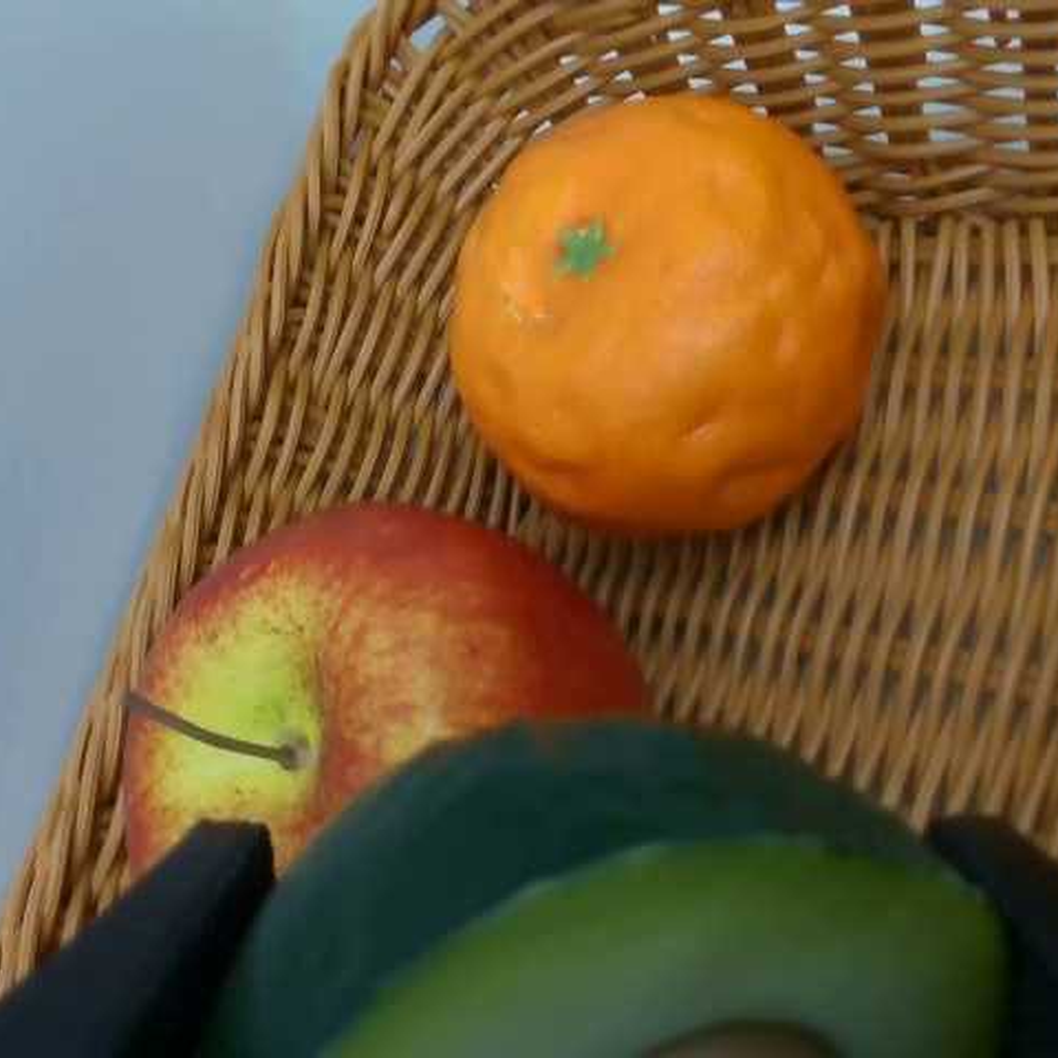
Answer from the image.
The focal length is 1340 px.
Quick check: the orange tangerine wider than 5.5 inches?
No
